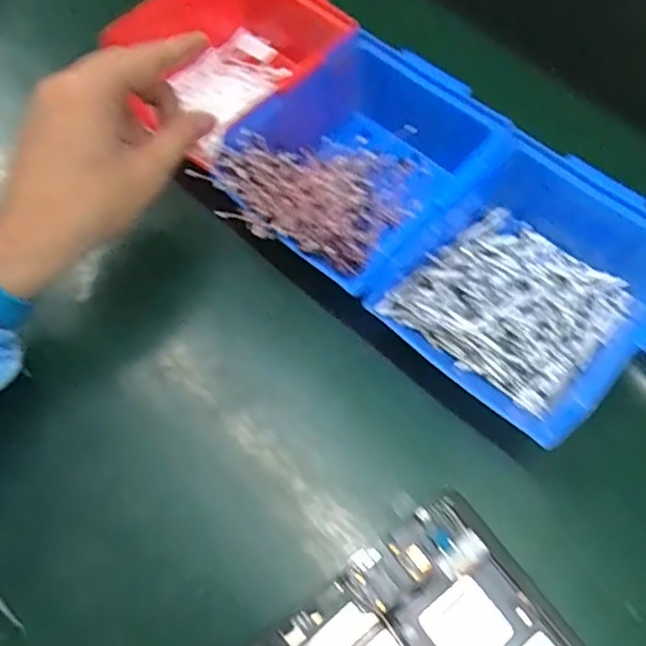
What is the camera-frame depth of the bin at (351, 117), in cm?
36.8
